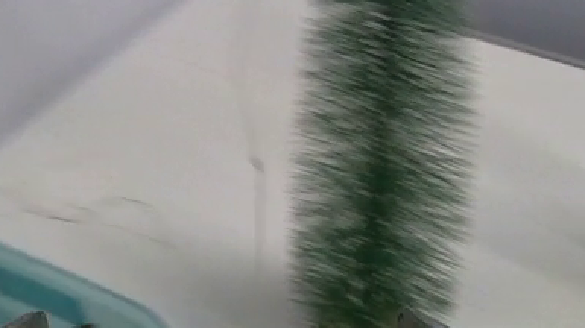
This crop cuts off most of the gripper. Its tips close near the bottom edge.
<question>The tree sits on which side of the fingers, left or right?
a. left
b. right</question>
<answer>b. right</answer>
<question>After going 0.1 m forward, am I still short of the tree?
a. Yes
b. No</question>
<answer>a. Yes</answer>
